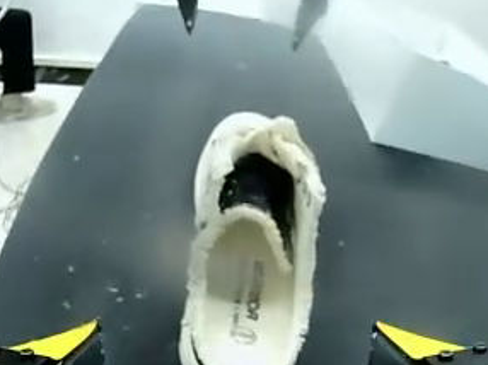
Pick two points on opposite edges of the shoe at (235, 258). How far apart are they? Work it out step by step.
Physical size ≈ 7.6 cm
Edges: (191, 254), (315, 266)
Apparent size = √((315 − 191)² + (266 − 254)²) = 125 px
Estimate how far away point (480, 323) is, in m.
0.29
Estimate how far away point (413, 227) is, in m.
0.37
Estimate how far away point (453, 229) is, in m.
0.38
